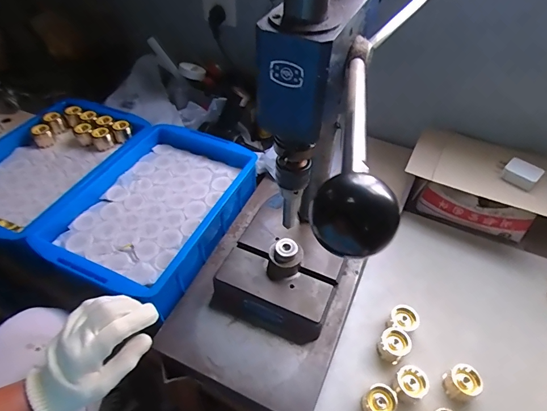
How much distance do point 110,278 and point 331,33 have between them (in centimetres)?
42.7

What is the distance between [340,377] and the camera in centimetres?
52.0

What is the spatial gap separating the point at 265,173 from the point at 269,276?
30.0cm

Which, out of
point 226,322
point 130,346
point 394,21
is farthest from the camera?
point 226,322

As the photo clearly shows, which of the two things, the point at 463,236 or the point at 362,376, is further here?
the point at 463,236

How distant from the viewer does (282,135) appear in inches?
14.37

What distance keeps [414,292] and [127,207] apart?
53.3cm

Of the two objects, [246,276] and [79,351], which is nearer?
[79,351]

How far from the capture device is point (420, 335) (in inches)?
23.23

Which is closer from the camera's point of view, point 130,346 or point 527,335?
point 130,346

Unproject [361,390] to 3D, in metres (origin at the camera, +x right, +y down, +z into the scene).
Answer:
(0.124, 0.262, 0.514)

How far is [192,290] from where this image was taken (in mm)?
590

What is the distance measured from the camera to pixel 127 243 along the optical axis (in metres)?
0.592

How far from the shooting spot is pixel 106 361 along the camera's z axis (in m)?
0.416

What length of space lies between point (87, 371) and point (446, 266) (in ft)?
2.006

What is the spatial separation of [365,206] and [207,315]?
0.475 m

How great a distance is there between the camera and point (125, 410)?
777mm

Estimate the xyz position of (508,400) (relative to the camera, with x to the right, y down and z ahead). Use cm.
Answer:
(33.6, 27.9, 51.9)

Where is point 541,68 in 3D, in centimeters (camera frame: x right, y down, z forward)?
(49.5, -25.3, 66.7)

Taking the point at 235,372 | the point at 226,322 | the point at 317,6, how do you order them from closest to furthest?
the point at 317,6 → the point at 235,372 → the point at 226,322

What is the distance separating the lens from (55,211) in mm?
588

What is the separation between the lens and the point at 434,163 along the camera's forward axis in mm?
702

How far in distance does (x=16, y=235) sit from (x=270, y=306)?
1.288 feet
